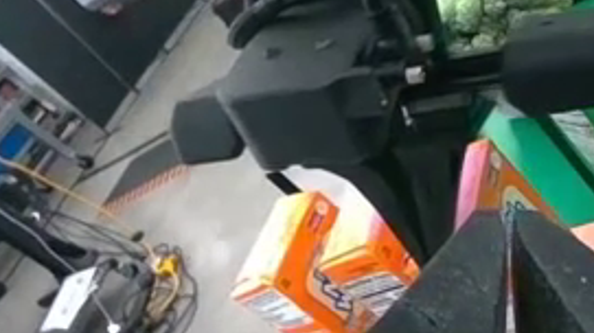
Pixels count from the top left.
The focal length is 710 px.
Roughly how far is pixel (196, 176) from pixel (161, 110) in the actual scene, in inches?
It's about 57.0 in.
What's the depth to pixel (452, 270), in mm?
I'd estimate 82 mm.
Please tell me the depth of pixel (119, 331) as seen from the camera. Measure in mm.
Roughly 3131 mm from the viewpoint.
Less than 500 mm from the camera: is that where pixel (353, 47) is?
Yes
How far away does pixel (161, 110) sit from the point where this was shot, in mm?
Around 5143 mm.
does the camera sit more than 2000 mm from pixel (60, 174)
Yes
